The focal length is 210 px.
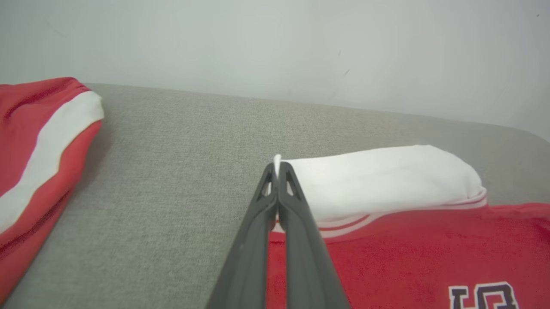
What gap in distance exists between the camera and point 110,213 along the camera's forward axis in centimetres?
14.9

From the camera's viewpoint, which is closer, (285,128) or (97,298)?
(97,298)

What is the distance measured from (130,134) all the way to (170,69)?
0.288m

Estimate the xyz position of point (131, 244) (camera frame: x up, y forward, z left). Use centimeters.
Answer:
(-5.5, 13.8, 10.0)

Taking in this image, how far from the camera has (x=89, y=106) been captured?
0.577 ft

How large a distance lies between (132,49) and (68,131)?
13.10 inches

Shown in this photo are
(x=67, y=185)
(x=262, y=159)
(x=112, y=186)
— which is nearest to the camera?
(x=67, y=185)

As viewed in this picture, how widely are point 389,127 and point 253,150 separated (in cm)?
23.4

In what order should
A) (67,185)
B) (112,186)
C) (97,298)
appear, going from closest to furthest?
(97,298), (67,185), (112,186)

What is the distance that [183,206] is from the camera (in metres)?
0.163

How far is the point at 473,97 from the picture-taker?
514 mm

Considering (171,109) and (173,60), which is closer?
(171,109)

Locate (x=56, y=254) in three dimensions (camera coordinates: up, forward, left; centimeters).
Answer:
(-5.9, 12.5, 14.4)

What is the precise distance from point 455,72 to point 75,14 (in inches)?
31.37

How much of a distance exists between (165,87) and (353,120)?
1.328 feet

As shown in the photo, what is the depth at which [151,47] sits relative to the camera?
1.296 feet

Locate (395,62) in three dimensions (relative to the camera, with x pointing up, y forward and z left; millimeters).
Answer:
(225, 443, -259)

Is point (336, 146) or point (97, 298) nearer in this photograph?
point (97, 298)

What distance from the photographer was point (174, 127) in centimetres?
22.5

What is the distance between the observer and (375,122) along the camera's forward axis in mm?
331

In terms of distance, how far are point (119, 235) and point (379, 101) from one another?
56.2 cm

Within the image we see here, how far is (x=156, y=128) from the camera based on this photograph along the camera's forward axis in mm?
219

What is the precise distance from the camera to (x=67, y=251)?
0.128 m
